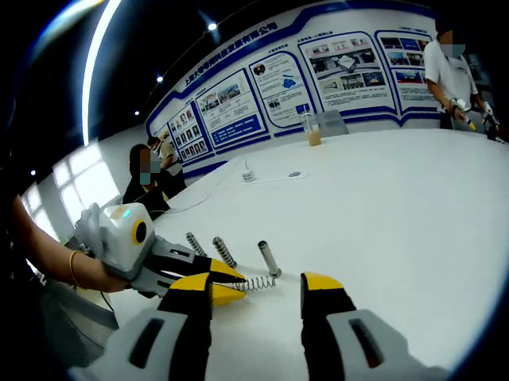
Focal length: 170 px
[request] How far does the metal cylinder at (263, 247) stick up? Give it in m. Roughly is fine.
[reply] 0.06
